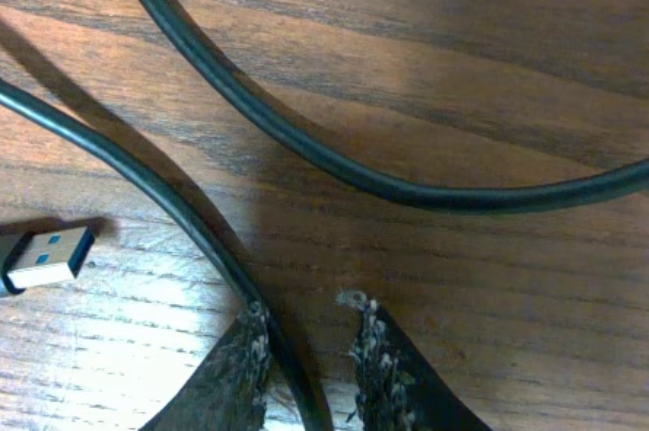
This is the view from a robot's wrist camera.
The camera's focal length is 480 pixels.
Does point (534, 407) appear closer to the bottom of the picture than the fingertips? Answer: Yes.
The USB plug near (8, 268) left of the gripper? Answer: Yes.
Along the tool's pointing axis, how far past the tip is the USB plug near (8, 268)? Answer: Still 0.5 centimeters.
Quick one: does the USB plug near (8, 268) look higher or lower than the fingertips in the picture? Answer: In the picture, the USB plug near (8, 268) appears higher than the fingertips.
